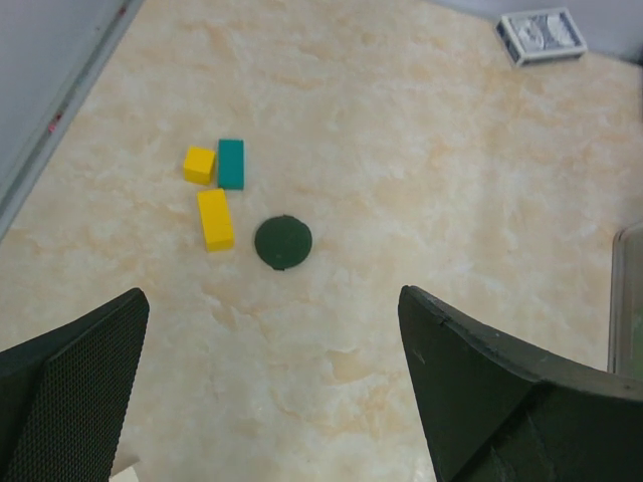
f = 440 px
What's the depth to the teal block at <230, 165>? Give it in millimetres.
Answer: About 417 mm.
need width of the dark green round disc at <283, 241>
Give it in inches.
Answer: About 2.0 in.
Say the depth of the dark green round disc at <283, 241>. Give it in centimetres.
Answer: About 40.0 cm.
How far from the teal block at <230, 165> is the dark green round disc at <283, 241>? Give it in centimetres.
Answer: About 9.1 cm.
